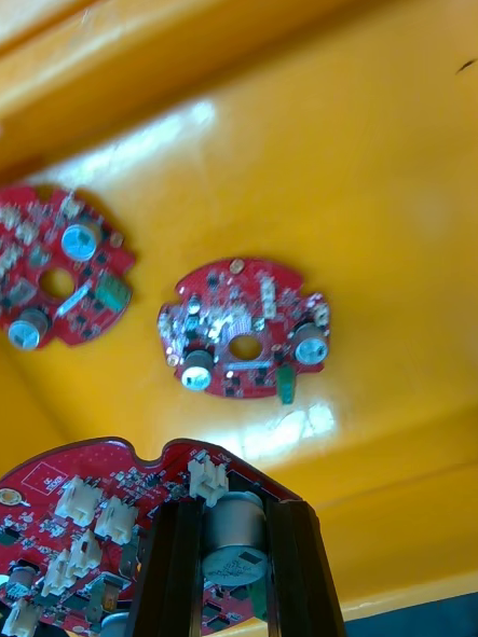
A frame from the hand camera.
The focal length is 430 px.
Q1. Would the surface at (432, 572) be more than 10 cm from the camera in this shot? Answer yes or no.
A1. yes

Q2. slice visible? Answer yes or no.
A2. no

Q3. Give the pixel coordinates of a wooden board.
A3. I can't tell, because I don't see any wooden board.

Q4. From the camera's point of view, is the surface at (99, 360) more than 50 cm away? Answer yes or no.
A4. no

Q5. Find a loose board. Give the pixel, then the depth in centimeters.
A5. (246, 328), 22.7 cm

